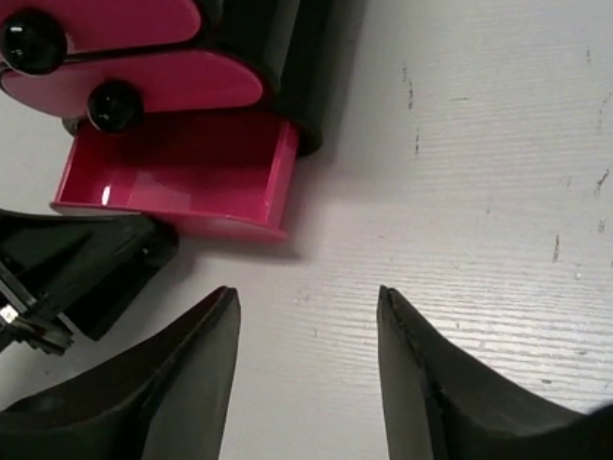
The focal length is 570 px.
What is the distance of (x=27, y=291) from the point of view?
31.3cm

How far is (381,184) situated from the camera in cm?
34.9

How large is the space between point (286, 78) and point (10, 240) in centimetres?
18.3

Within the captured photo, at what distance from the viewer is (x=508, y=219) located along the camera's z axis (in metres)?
0.31

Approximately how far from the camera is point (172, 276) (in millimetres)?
390

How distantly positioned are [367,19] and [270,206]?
0.17 metres

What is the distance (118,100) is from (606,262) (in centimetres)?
27.3

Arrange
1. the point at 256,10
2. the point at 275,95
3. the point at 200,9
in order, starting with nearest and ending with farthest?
the point at 200,9, the point at 256,10, the point at 275,95

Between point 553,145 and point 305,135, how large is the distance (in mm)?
144

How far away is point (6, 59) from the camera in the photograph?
28.0cm

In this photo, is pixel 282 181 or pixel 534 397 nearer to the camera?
pixel 534 397

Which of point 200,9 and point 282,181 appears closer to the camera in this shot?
point 200,9

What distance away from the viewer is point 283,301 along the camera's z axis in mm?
348

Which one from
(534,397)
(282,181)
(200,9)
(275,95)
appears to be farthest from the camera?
(282,181)

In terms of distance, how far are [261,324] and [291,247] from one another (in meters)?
0.05

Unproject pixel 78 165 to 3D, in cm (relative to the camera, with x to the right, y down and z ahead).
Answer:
(-16.1, -4.5, 40.9)

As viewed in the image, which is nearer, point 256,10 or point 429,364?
point 429,364

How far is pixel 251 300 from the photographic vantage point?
35.7 centimetres

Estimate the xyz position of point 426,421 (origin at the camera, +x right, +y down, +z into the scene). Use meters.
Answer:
(0.017, 0.027, 0.080)

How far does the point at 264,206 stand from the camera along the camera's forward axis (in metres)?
0.33

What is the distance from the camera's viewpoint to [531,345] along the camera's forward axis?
11.02 inches

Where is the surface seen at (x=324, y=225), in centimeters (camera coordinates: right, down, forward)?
(1.2, -0.3, 35.5)

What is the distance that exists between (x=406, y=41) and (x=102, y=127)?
0.660 ft
